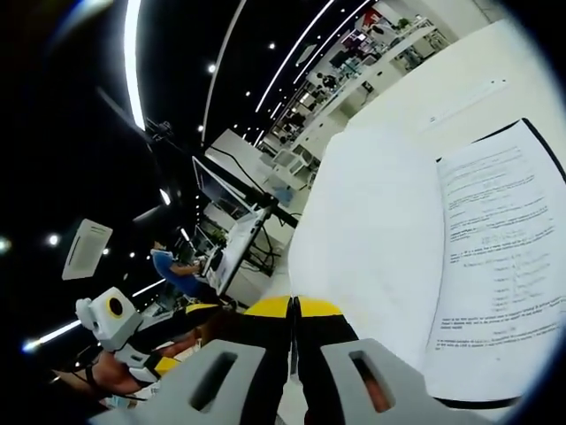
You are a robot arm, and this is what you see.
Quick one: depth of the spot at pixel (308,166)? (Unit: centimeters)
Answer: I'd estimate 320 cm.
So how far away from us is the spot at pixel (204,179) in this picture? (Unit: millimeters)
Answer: Around 539 mm.
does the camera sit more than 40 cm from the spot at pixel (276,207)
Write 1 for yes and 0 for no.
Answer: 1
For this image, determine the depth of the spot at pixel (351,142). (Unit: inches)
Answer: About 26 in.
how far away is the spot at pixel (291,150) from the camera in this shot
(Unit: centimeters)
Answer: 318 cm or so.
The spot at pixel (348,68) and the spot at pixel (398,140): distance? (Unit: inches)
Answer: It comes to 219 in.
